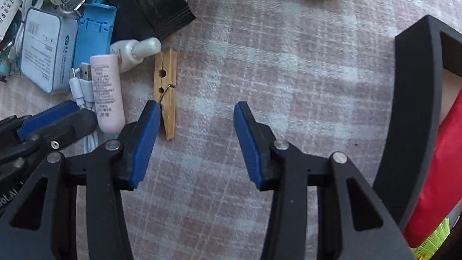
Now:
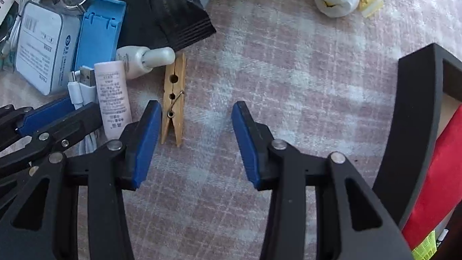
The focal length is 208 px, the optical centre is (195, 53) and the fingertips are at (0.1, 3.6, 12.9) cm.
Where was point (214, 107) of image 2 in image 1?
[204, 94]
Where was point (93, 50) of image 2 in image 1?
[89, 48]
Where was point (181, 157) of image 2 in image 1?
[174, 145]
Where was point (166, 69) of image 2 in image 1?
[155, 65]
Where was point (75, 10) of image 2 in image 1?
[71, 15]
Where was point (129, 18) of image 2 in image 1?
[119, 16]
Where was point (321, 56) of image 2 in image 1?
[309, 37]
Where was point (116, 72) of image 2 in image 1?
[106, 65]
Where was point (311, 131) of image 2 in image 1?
[304, 115]
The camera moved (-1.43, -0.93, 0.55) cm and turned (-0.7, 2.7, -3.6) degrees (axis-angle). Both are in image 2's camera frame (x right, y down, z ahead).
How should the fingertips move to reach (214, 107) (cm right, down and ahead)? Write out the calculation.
In image 1: (204, 94)
Lens distortion: small
Without the rotation = (204, 94) rotated by (0.7, -2.7, 3.6) degrees = (192, 92)
Parallax in x = 192 - 214 = -22 px
Pixels from centre = 192 - 195 = -3 px
Depth = (focal length × move right - pixels from centre × move ahead) / parallax = (208 × (-1.43) - (-3) × 0.55) / (-22) = (-297.44 - (-1.65)) / (-22) = -295.79 / (-22) = 13.4 cm
Right of the camera = (x - centre x) × depth / focal length = (214 - 195) × 13.4 / 208 = 1.2 cm
Down from the camera = (y - centre y) × depth / focal length = (107 - 53) × 13.4 / 208 = 3.5 cm
Offset = (right, down, depth) - fingertips = (1.2, 3.5, 13.4) - (0.1, 3.6, 12.9) = (1.1, -0.1, 0.5) cm
Between the fingers? yes
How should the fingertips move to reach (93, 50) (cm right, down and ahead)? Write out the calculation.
In image 1: (89, 48)
Lens distortion: too large to triangulate
Depth ≈ 13.5 cm
Right of the camera ≈ -7.2 cm
Down from the camera ≈ -0.3 cm
Offset = (right, down, depth) - fingertips = (-7.2, -0.3, 13.5) - (0.1, 3.6, 12.9) = (-7.3, -3.9, 0.6) cm
Between the fingers? no
